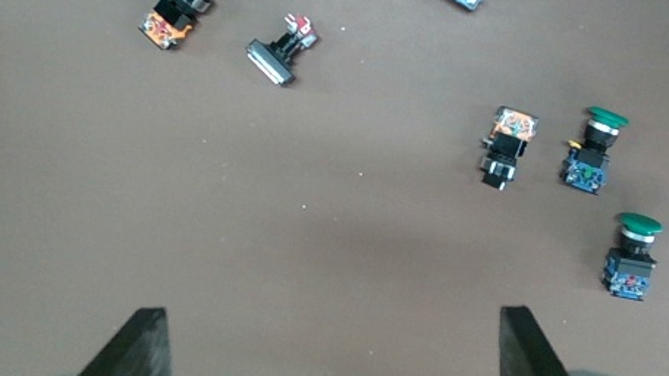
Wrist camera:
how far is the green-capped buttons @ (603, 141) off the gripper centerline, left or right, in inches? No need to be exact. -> right by 9
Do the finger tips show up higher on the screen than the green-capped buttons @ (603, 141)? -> no
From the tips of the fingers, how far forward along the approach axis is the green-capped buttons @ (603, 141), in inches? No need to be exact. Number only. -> 15
